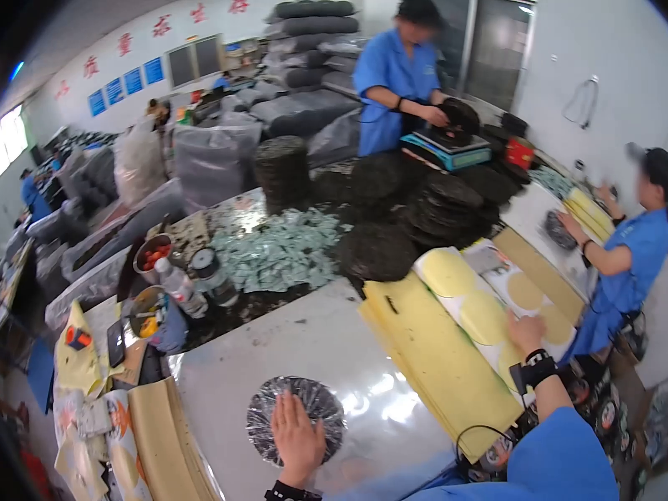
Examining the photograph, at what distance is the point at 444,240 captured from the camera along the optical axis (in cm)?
72.7

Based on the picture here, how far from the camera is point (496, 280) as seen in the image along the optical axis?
2.015 feet

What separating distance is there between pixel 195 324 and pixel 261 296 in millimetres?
207

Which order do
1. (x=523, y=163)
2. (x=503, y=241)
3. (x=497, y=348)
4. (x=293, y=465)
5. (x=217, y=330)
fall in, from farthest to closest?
(x=523, y=163), (x=503, y=241), (x=217, y=330), (x=497, y=348), (x=293, y=465)

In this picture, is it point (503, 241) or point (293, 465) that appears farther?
point (503, 241)

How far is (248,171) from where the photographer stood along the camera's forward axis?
1.396 m

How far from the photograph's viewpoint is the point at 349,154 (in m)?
1.684

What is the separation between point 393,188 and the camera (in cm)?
98.5

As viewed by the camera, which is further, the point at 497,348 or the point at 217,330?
the point at 217,330

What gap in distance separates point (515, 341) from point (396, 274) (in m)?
0.348

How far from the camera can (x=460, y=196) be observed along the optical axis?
653mm

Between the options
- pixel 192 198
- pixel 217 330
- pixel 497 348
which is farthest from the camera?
pixel 192 198

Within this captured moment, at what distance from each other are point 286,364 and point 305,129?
5.007 ft

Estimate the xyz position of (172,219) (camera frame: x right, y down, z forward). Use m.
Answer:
(-0.649, -0.130, 0.872)

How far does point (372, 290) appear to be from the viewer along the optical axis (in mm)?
622

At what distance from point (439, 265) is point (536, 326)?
0.304m

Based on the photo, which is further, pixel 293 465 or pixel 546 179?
pixel 546 179

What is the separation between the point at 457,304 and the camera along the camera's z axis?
1.889ft

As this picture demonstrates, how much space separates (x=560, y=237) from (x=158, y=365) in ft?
4.743

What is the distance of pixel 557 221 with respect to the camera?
74.4 cm

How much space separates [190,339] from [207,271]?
0.698 ft

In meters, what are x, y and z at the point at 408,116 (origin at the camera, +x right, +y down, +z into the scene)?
(0.329, -0.627, 1.039)

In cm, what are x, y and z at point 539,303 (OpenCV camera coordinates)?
(59.3, 14.7, 55.6)
